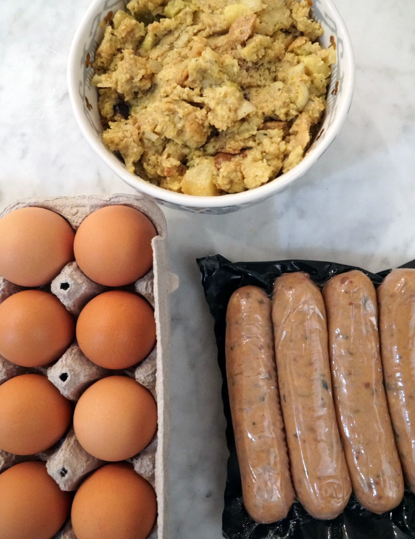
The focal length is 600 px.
Q: Longest visible extent of the sausage link at [309, 395] in centimetres? Digits only.
A: 13.5
Q: Set the gripper width for the sausage link at [309, 395]: how wide is it in centimetres? Digits only.
A: 2.8
Q: How wide is the brown egg at [115, 418], for grasping purposes in centimetres? Digits only.
A: 4.4
